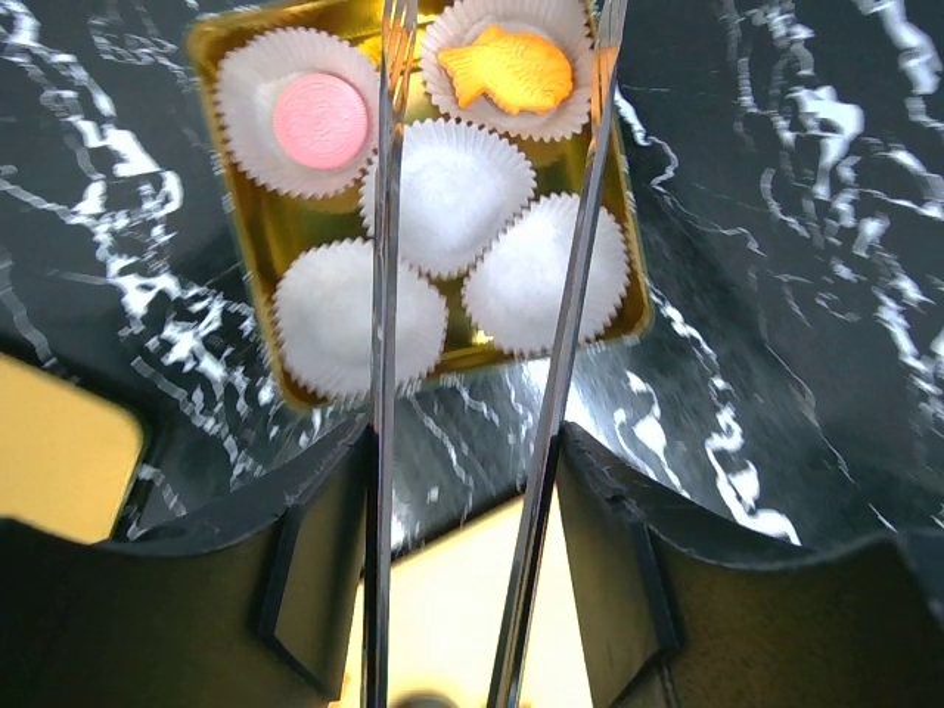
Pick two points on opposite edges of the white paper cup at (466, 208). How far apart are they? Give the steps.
True size ~ 6.5 cm
Endpoints: (465, 268), (469, 125)
Size in the image = sqrt((469 - 465)**2 + (268 - 125)**2) = 143 px
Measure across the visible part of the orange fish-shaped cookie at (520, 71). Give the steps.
True size ~ 6.1 cm
Endpoints: (440, 62), (572, 78)
Size in the image = sqrt((572 - 440)**2 + (78 - 62)**2) = 133 px
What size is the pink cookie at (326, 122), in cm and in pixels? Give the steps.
True size ~ 4.5 cm
Endpoints: (273, 122), (368, 122)
Size in the image = 368 - 273 = 95 px
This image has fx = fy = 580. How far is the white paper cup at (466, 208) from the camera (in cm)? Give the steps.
Distance from the camera = focal length * true size / size in the image = 580 * 6.5 / 143 = 26.4 cm
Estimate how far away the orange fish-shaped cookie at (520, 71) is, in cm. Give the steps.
Distance from the camera = focal length * true size / size in the image = 580 * 6.1 / 133 = 26.6 cm
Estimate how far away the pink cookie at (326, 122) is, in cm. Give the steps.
Distance from the camera = focal length * true size / size in the image = 580 * 4.5 / 95 = 27.5 cm
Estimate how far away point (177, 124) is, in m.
0.287
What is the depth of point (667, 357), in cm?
30.7
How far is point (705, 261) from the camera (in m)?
0.302
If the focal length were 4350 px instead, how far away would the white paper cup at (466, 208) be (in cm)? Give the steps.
Distance from the camera = focal length * true size / size in the image = 4350 * 6.5 / 143 = 197.7 cm
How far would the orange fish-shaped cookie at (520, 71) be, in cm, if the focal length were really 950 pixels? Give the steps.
Distance from the camera = focal length * true size / size in the image = 950 * 6.1 / 133 = 43.6 cm
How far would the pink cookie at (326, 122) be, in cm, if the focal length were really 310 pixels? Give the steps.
Distance from the camera = focal length * true size / size in the image = 310 * 4.5 / 95 = 14.7 cm
